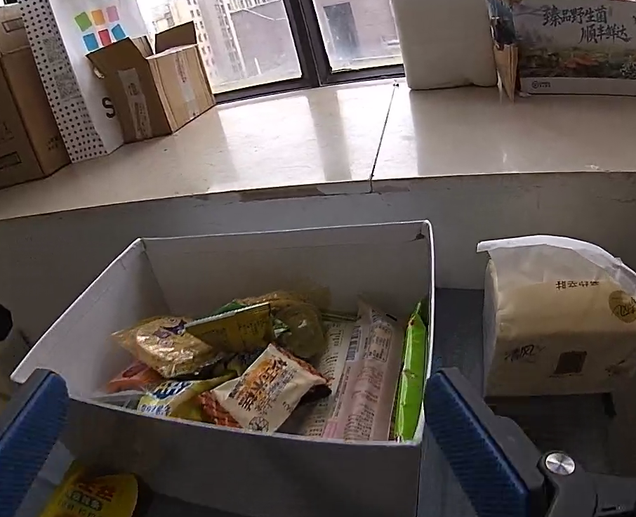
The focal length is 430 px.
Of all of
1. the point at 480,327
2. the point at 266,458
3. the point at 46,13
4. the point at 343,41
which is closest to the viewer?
the point at 266,458

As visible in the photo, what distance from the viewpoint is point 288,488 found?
22.5 cm

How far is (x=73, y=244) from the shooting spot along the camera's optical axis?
559 mm

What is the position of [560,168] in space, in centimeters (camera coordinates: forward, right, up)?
(36.3, 23.7, 8.3)

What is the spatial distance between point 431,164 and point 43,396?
39.9 cm

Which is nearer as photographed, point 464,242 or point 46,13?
point 464,242

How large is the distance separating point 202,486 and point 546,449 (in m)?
0.251

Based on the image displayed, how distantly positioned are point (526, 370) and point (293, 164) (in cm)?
33.2

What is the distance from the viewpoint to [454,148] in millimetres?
445

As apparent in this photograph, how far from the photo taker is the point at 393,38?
0.845 meters

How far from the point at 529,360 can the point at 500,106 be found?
1.315 feet

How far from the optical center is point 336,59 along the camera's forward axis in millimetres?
897

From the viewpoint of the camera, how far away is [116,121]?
791 mm

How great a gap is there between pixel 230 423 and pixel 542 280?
0.252 meters

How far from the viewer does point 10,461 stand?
67 millimetres

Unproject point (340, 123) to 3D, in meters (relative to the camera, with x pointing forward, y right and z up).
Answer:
(0.598, 0.035, 0.191)

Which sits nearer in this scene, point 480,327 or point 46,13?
point 480,327

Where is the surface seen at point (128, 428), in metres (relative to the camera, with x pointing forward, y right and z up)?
(0.231, -0.112, -0.106)

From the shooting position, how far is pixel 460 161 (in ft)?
1.354

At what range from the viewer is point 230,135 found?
66.6cm

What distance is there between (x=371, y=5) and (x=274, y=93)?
0.980 feet

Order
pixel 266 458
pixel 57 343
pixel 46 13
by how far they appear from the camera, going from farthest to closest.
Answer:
pixel 46 13, pixel 57 343, pixel 266 458

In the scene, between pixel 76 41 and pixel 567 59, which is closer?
pixel 567 59
